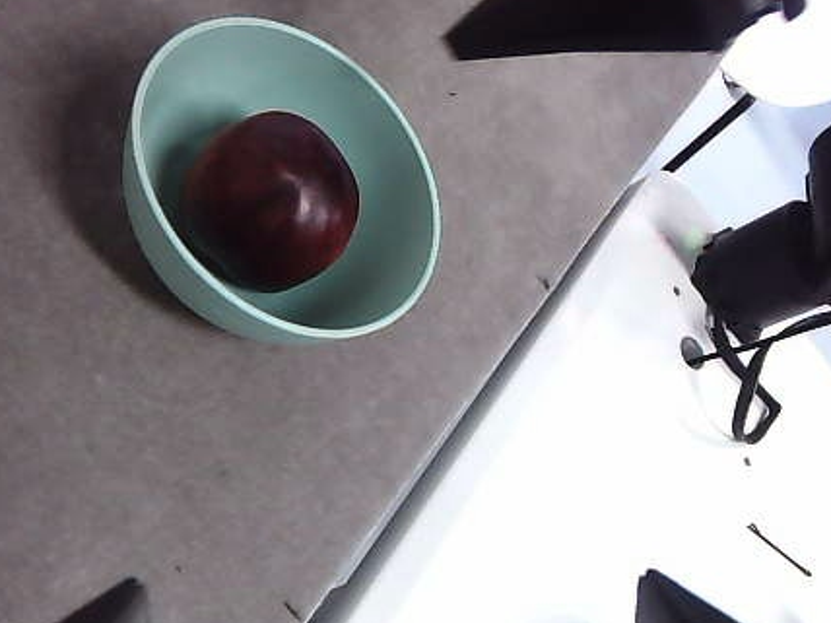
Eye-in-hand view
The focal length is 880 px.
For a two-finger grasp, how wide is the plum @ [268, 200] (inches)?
Best guess: 2.3 in.
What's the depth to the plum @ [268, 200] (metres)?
Its depth is about 0.297 m.
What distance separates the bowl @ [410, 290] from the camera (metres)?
It's roughly 0.320 m from the lens.
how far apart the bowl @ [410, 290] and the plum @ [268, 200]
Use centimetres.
That's roughly 6.0 cm.
